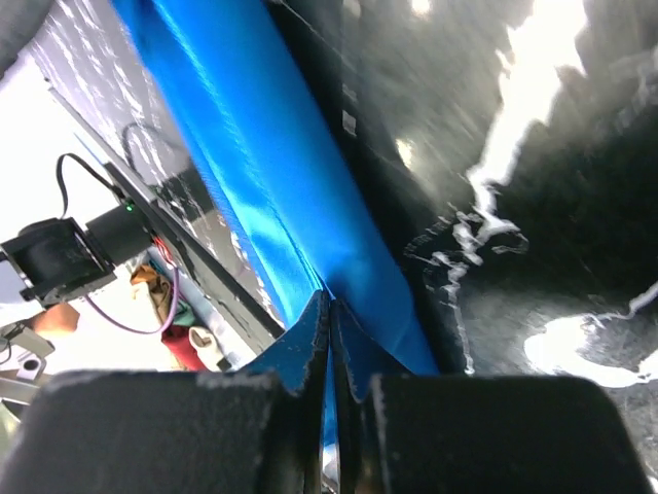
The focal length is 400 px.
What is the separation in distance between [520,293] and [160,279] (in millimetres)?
823

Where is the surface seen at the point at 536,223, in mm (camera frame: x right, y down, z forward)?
(41, -6, 81)

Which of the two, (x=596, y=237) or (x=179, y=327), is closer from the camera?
(x=596, y=237)

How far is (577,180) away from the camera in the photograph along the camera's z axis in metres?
0.070

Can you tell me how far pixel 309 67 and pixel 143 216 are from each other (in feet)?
1.401

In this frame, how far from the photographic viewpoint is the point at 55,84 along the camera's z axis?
51.5cm

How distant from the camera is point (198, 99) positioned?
0.506 ft

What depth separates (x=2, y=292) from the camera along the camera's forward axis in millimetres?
384

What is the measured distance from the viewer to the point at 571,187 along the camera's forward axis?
0.071 metres

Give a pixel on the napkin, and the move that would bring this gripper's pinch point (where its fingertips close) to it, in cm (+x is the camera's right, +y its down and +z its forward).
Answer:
(258, 154), offset (-1.9, -4.7, -3.5)

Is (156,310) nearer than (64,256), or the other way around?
(64,256)

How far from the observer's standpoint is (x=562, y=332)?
0.303 feet

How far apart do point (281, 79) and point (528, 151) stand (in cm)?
6.5

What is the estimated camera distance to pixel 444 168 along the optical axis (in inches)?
3.60

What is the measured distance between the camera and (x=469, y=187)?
0.089m

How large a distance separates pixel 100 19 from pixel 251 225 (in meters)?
0.158

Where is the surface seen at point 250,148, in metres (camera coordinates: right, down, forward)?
(-0.024, -0.029, 0.115)

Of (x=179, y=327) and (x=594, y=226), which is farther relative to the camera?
(x=179, y=327)
